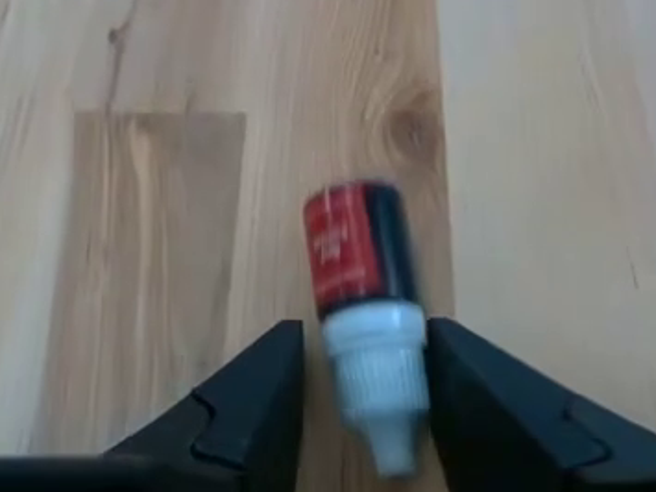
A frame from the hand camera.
Measured across, the small vial at column 353, row 217 comes to 0.017 metres.
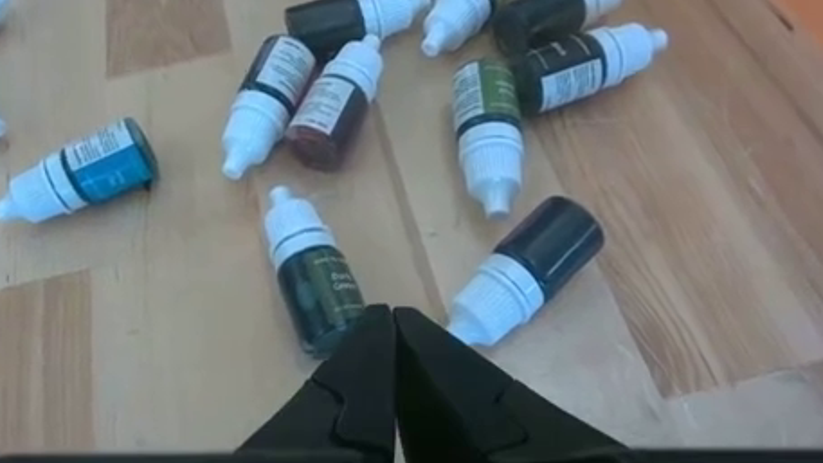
Measured across, the dark vial at column 323, row 130 comes to 0.018 metres.
